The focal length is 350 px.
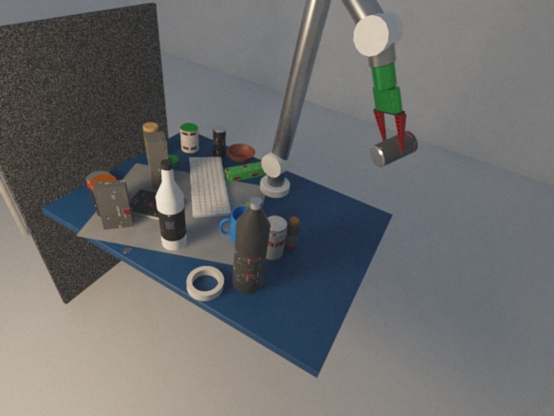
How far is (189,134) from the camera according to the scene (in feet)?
4.716

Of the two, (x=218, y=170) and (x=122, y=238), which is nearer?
(x=122, y=238)

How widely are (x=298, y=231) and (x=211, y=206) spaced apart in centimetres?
34.0

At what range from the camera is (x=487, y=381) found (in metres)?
1.571

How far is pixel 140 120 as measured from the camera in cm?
155.5

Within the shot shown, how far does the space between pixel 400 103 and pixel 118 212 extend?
0.880m

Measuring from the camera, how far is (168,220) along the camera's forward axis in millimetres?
1001

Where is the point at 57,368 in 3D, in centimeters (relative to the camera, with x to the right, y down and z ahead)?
(-87.8, 64.2, 139.7)

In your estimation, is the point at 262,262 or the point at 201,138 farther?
the point at 201,138

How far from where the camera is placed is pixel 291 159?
4.215 feet

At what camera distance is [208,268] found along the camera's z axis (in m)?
1.018

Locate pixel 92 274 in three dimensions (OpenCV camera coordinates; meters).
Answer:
(-0.889, 0.319, 1.680)

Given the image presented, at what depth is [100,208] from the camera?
3.464ft

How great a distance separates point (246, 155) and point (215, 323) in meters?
0.788

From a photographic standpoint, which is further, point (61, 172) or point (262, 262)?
point (61, 172)

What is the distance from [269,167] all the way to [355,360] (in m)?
0.966

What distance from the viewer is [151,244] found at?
1091 mm
